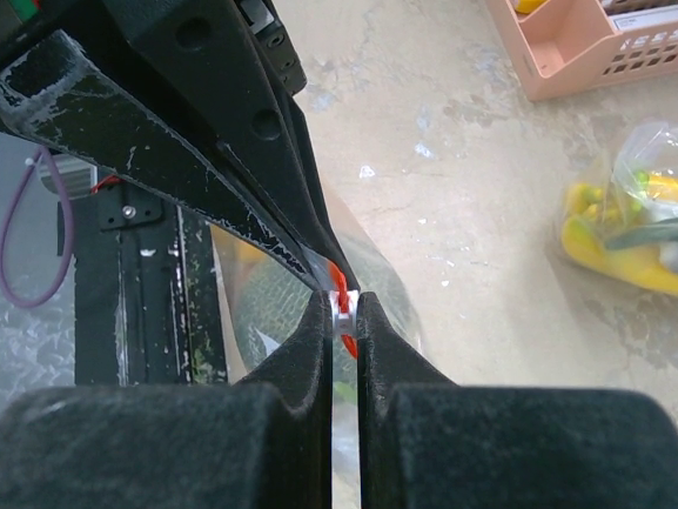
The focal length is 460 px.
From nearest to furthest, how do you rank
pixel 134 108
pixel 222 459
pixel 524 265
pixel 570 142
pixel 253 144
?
1. pixel 222 459
2. pixel 134 108
3. pixel 253 144
4. pixel 524 265
5. pixel 570 142

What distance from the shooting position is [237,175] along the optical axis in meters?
0.133

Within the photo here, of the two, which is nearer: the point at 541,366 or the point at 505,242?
the point at 541,366

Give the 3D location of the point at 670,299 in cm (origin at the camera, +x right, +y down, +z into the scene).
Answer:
(33.5, 4.5, 45.4)

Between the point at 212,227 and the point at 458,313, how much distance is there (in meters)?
0.278

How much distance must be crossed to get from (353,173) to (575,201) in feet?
0.756

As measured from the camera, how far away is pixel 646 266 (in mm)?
392

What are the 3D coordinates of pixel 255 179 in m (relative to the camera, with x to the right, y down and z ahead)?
(-0.024, -0.021, 0.131)

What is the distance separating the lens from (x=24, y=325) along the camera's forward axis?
47.2cm

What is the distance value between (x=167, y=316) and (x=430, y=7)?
1.648 ft

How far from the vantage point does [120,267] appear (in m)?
0.489

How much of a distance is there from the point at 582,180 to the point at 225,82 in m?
0.406

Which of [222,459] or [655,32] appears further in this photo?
[655,32]

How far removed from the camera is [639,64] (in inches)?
20.17

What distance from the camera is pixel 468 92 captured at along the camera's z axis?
54.9cm

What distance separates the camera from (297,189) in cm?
14.0

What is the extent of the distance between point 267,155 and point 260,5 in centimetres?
4.9

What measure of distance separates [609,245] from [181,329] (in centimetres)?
40.7

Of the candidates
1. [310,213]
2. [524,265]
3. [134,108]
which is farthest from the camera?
[524,265]

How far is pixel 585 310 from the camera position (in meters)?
0.454

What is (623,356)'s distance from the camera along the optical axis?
0.438 m

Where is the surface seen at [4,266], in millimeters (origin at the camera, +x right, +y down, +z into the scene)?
(-357, 12, 495)

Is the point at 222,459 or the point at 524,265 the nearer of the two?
the point at 222,459
